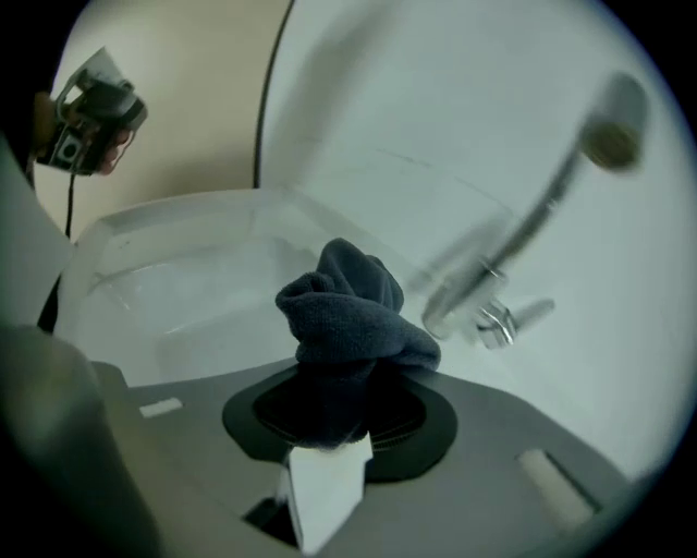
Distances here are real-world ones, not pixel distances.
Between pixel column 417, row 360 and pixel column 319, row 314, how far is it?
The distance from pixel column 319, row 314 to pixel column 417, row 360 is 57 mm.
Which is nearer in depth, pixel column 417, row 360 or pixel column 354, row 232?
Of the two, pixel column 417, row 360 and pixel column 354, row 232, the one nearest the camera is pixel column 417, row 360.
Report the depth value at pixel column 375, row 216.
The range from the camera to pixel column 375, row 216 is 287 mm.
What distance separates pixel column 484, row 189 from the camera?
From the look of it, pixel column 484, row 189 is 160 mm from the camera.
